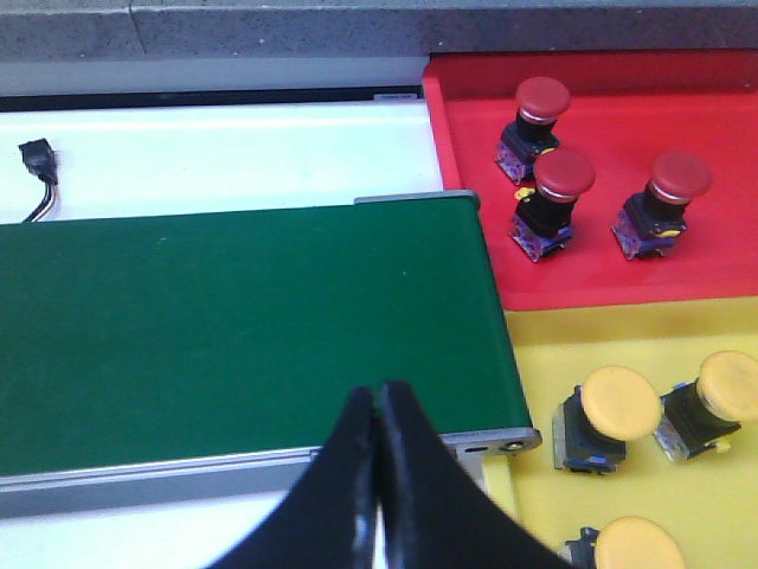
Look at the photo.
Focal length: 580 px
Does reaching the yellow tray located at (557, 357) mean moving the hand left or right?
right
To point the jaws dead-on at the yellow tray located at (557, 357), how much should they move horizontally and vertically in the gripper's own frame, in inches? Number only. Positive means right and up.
[4.5, -4.5]
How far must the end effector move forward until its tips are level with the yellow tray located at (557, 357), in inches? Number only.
9.4
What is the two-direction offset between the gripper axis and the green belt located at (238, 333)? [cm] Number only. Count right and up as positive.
[-7.7, -6.9]
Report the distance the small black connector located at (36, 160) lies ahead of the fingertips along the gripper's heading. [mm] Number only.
348
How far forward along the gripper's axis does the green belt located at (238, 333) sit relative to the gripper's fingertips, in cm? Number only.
18.0
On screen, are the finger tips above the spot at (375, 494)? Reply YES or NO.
YES
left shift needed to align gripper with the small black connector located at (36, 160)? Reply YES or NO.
YES
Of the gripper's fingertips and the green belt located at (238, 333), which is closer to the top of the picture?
the green belt located at (238, 333)
